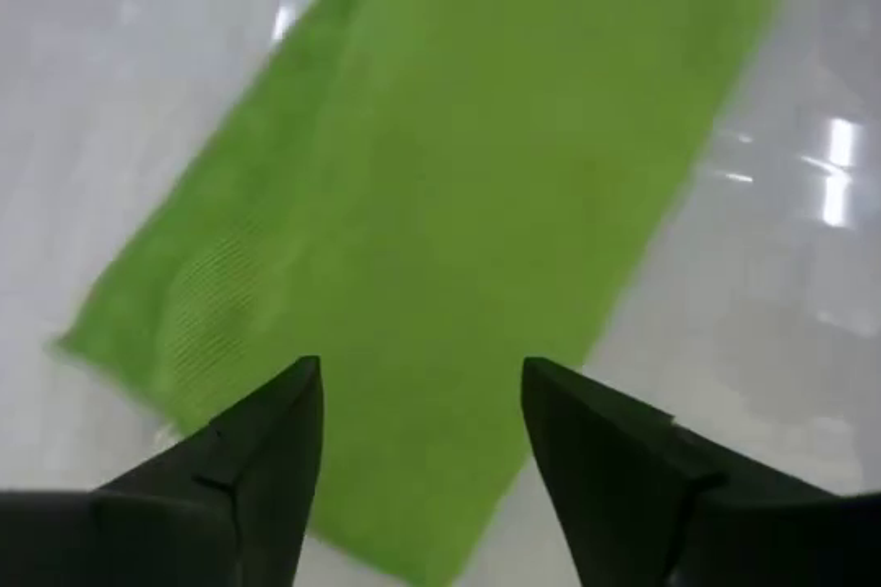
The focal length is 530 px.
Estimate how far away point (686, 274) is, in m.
0.20
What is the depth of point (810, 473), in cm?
19.8
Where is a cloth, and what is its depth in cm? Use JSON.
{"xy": [441, 212], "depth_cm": 18.1}
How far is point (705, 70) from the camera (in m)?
0.21
